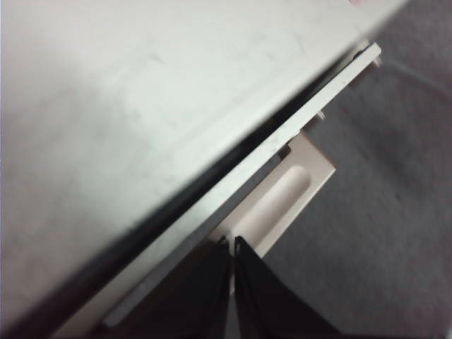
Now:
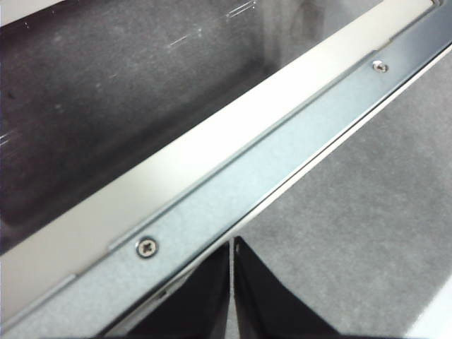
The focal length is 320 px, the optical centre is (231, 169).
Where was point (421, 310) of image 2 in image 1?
out of view
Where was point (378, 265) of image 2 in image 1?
out of view
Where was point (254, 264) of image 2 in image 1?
on the gripper
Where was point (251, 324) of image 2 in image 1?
on the gripper
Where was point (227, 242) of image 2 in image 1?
on the gripper
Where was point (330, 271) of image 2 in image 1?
out of view
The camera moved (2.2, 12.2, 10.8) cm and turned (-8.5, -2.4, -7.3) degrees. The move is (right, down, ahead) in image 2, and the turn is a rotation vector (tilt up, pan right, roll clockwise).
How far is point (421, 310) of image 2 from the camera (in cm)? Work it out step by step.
In image 1: out of view, so can't triangulate
Depth ≈ 22.0 cm
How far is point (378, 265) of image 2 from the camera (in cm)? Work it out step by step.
In image 1: out of view, so can't triangulate
Depth ≈ 21.9 cm
